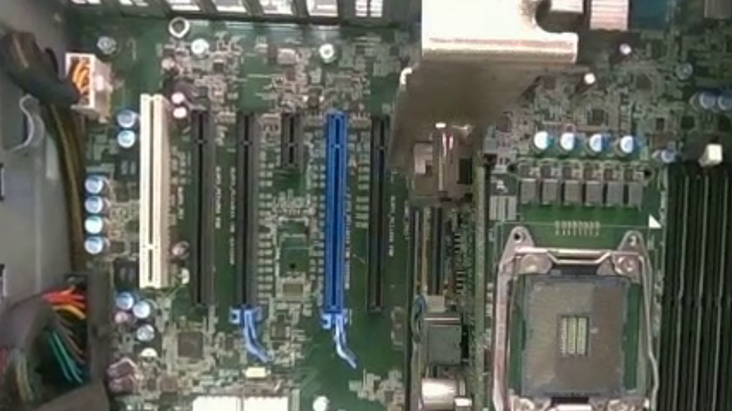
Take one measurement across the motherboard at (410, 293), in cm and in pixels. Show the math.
Actual size ≈ 26.2 cm
Edge pixels: (118, 305), (672, 284)
Apparent size = √((672 - 118)² + (305 - 284)²) = 554 px
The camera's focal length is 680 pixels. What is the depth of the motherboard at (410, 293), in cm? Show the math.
Depth = focal length × actual size / apparent size = 680 × 26.2 / 554 = 32.2 cm
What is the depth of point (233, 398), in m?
0.318
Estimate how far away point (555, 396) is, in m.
0.327
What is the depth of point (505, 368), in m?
0.327
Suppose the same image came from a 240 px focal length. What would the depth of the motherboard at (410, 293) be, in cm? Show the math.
Depth = focal length × actual size / apparent size = 240 × 26.2 / 554 = 11.4 cm
